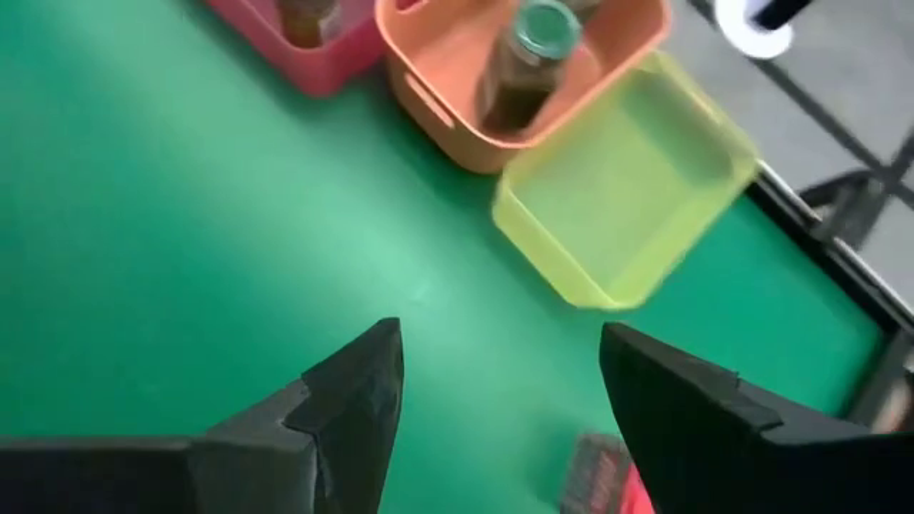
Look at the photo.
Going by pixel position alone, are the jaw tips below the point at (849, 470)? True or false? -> false
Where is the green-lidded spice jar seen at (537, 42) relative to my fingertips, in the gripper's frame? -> 35 mm right, 80 mm up and 216 mm forward
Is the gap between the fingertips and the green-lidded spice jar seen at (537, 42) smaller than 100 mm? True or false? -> false
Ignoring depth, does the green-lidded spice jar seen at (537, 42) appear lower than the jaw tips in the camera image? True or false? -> false
